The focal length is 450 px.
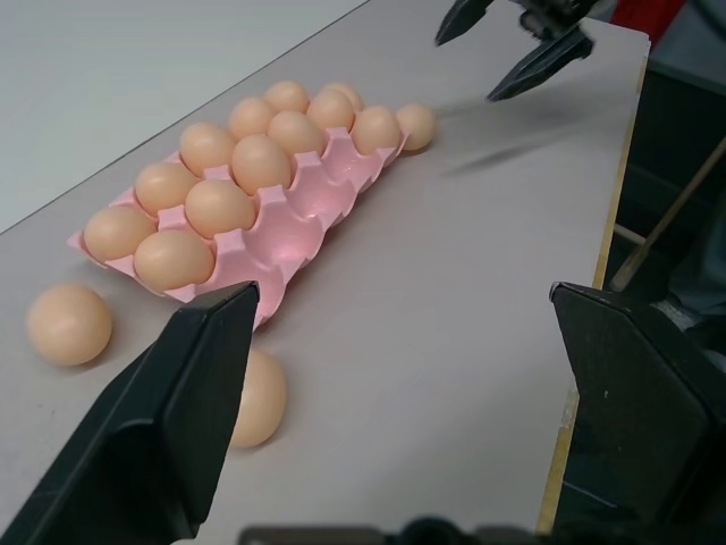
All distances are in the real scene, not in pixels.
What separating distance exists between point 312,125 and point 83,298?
0.19 meters

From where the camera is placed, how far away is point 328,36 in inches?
21.09

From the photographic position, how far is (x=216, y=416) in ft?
0.25

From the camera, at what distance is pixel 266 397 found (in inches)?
7.99

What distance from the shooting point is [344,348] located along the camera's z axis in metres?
0.26

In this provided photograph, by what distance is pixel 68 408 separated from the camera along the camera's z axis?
223mm

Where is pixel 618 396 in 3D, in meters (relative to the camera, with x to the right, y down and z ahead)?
(0.046, 0.022, 0.078)

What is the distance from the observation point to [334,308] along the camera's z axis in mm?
274

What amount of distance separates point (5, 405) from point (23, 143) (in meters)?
0.25

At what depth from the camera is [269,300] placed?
254 mm

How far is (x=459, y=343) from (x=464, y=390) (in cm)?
3.0

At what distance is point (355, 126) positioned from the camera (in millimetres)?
350

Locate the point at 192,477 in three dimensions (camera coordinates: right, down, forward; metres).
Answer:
(-0.026, 0.031, 0.068)

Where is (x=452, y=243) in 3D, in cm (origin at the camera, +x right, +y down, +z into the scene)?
(6.3, -2.3, 31.6)

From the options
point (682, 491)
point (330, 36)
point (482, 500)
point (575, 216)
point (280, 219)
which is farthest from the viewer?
point (330, 36)

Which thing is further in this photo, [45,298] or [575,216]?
[575,216]

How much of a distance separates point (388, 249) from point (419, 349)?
81 mm

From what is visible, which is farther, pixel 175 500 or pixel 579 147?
pixel 579 147

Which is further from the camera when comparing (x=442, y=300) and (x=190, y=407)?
(x=442, y=300)

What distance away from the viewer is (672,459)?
0.07m

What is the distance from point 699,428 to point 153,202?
291 millimetres

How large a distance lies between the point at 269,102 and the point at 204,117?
88mm

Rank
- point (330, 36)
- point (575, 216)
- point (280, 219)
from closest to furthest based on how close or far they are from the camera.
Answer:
point (280, 219) → point (575, 216) → point (330, 36)
